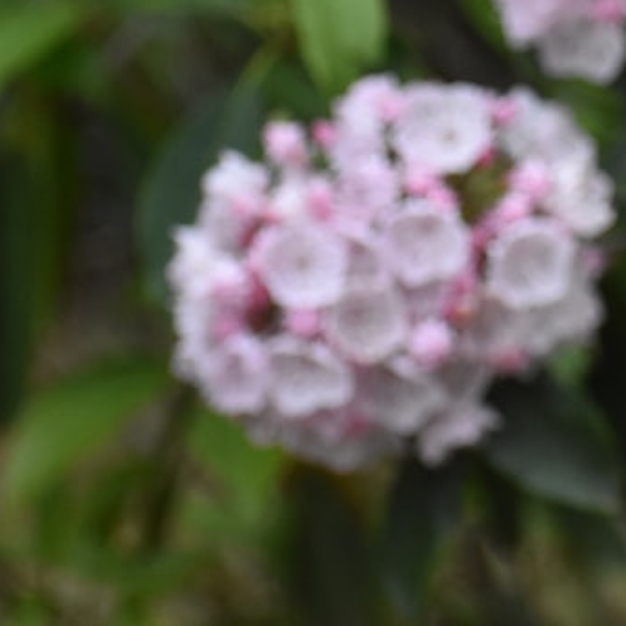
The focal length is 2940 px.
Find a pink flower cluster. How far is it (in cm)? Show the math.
Location: (388, 266)
Edge pixels: (181, 375), (595, 161)
Apparent size = √((595 − 181)² + (375 − 161)²) = 466 px
Physical size ≈ 10.9 cm
Depth = focal length × physical size / apparent size = 2940 × 10.9 / 466 = 68.8 cm
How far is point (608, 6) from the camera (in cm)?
70.5
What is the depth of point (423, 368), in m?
0.678
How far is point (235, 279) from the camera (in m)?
0.672
